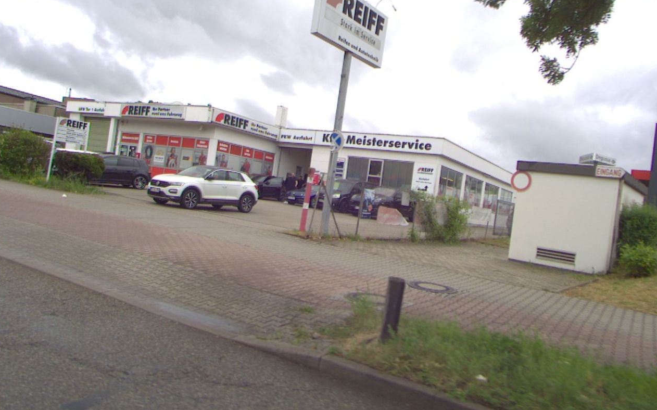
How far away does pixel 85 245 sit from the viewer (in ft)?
28.2

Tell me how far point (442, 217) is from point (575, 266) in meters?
5.23

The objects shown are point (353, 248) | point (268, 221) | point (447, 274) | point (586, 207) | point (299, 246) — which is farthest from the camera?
point (268, 221)

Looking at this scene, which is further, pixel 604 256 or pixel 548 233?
pixel 548 233

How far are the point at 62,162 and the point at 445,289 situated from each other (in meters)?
15.6

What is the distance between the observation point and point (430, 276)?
9791 mm

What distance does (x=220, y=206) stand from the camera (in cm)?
1850

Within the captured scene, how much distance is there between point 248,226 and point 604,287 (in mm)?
8822

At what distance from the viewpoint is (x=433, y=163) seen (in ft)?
94.5

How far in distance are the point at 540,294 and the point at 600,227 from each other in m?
5.10

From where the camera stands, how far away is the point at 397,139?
2979 centimetres

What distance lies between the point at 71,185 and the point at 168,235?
31.9 feet

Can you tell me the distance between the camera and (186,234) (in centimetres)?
1116

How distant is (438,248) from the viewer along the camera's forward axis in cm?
1560

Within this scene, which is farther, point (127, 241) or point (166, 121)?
point (166, 121)

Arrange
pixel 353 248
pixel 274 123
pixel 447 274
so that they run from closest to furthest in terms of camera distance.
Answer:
1. pixel 447 274
2. pixel 353 248
3. pixel 274 123

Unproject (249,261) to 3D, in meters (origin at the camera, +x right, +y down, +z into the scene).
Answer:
(-1.37, 0.94, 8.93)

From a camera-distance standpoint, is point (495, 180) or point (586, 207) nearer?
point (586, 207)

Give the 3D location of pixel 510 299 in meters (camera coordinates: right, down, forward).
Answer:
(2.97, 1.49, 8.40)

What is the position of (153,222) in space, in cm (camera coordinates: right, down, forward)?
(-424, 40, 1251)

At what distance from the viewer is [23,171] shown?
20.3 metres

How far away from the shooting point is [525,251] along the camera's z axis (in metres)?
14.2

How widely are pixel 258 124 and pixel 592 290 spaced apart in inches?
975
